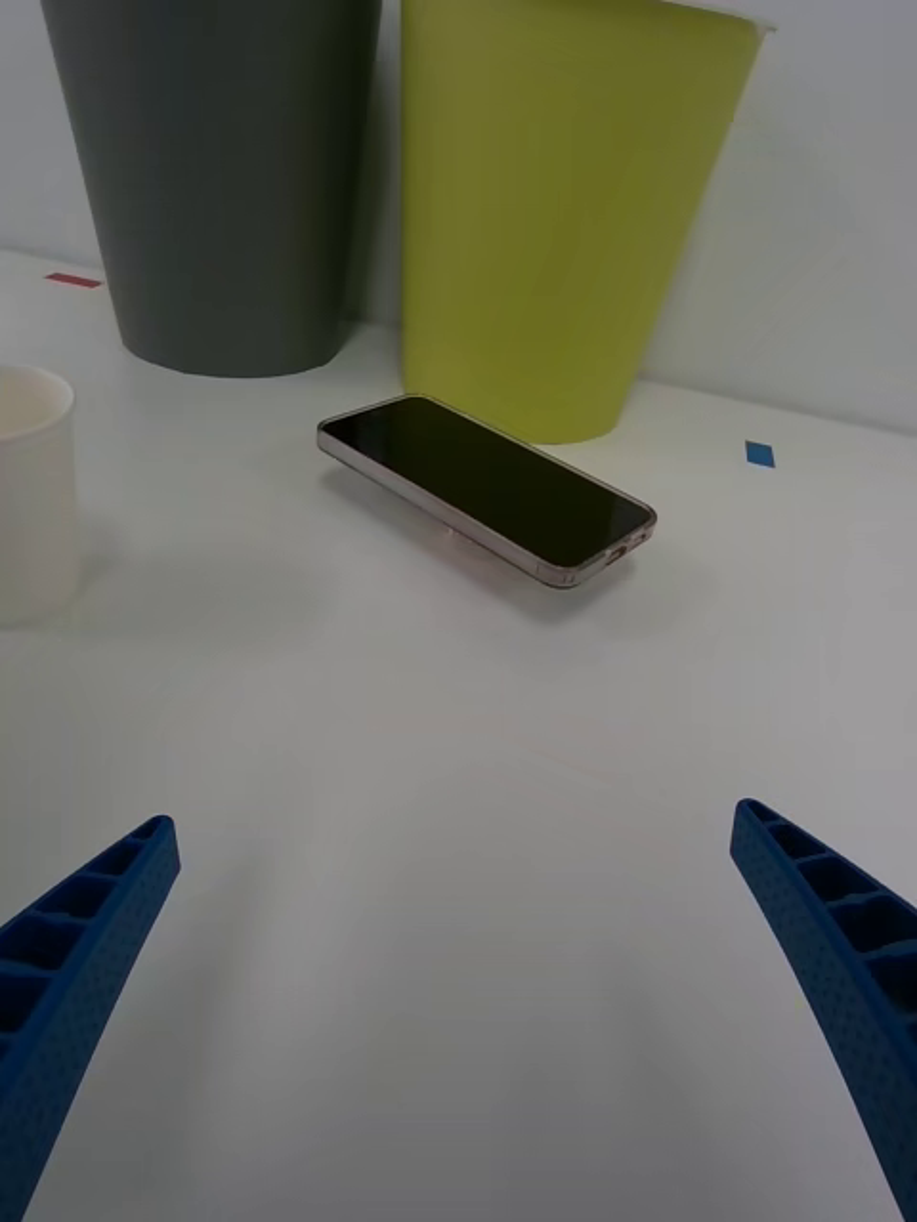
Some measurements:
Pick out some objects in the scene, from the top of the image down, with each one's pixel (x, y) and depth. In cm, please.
1. dark gray bin: [218, 142], 40.5 cm
2. yellow-green bin: [560, 155], 37.3 cm
3. black smartphone: [539, 514], 33.5 cm

